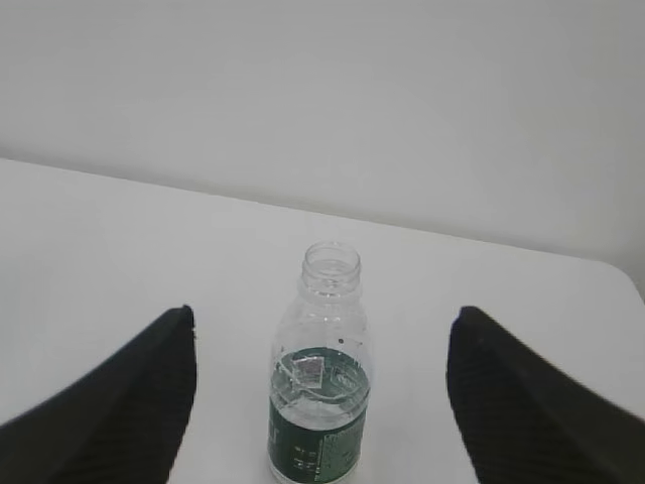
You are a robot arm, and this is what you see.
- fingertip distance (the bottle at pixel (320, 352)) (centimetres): 14.4
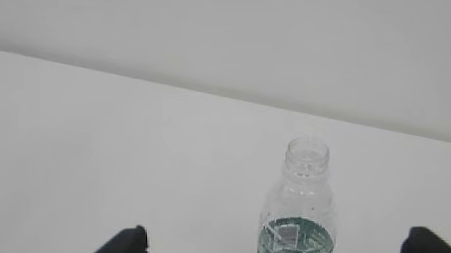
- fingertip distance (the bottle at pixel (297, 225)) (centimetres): 22.3
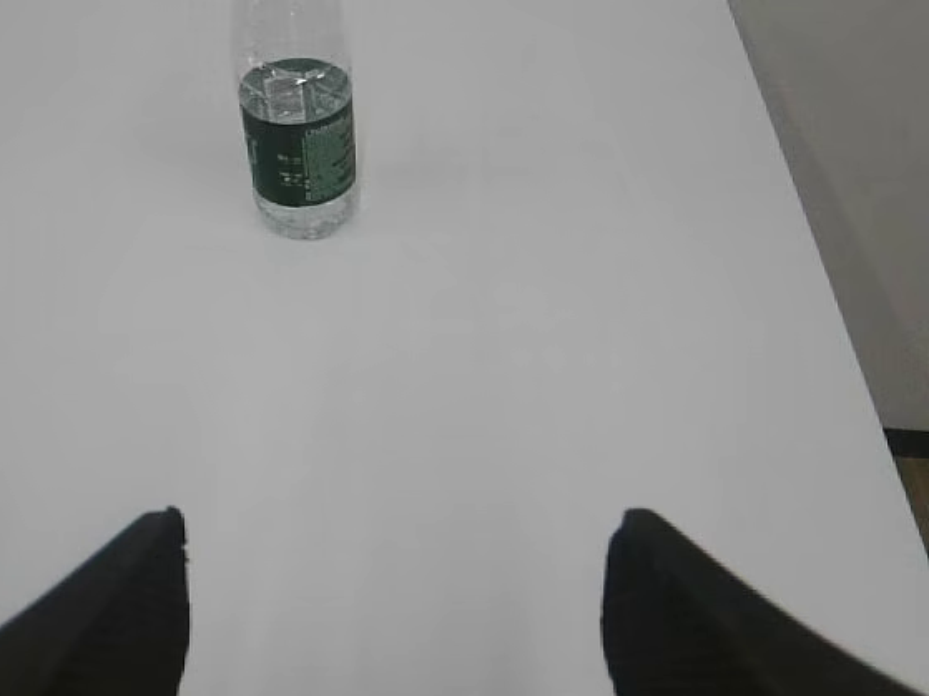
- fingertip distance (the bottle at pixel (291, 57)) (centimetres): 32.6
